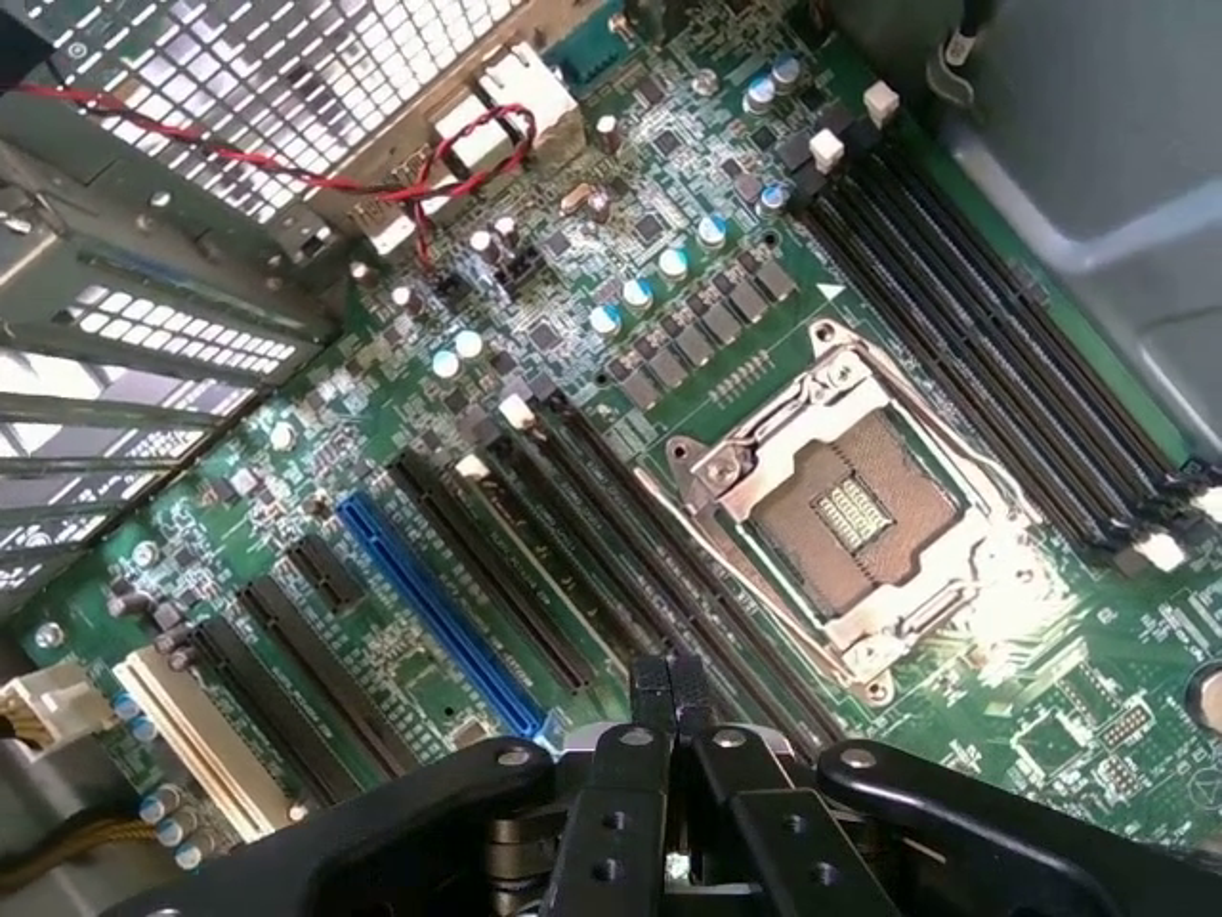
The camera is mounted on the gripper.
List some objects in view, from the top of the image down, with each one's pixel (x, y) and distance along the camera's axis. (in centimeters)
black PCIe slot: [827, 226]; 22.1 cm
green computer motherboard: [577, 274]; 23.0 cm
black RAM slot: [976, 306]; 21.9 cm
black PCIe slot: [1074, 470]; 21.9 cm
black PCIe slot: [449, 516]; 22.2 cm
black PCIe slot: [634, 516]; 22.7 cm
black RAM slot: [314, 558]; 22.4 cm
blue PCIe slot: [411, 579]; 22.3 cm
black PCIe slot: [264, 598]; 22.7 cm
black PCIe slot: [610, 618]; 22.7 cm
black PCIe slot: [231, 661]; 22.6 cm
white PCI slot: [233, 778]; 22.2 cm

